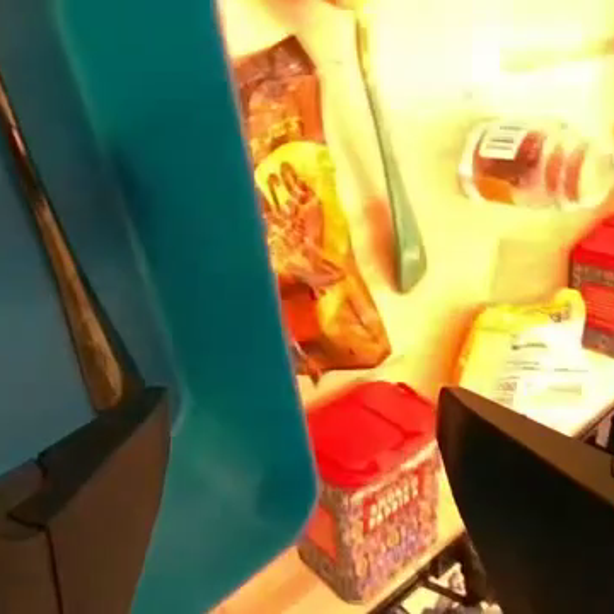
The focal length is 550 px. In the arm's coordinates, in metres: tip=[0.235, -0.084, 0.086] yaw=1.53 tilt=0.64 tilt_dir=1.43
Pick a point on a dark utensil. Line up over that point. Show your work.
Dark utensil: pixel (55, 254)
Where the gripper would land: (125, 284)
Offset right in the picture ≈ -0.019 m
Offset up in the picture ≈ 0.012 m
Picture right, in the arm's axes = (cos(yaw), sin(yaw)) = (cos(1.53), sin(1.53)) = (0.041, 0.999)
Picture up, in the arm's axes = (-sin(yaw), cos(yaw)) = (-0.999, 0.041)
Move = offset right · picture right + offset up · picture up = -0.019 · (0.041, 0.999) + 0.012 · (-0.999, 0.041) = (-0.013, -0.018) m
New position = tip + move = (0.235, -0.084) + (-0.013, -0.018) = (0.222, -0.102) m
Length of the move = √((-0.013)² + (-0.018)²) = 0.022 m
Lined up before the move (within 0.02 m)? 0.022 ≥ 0.02, so no
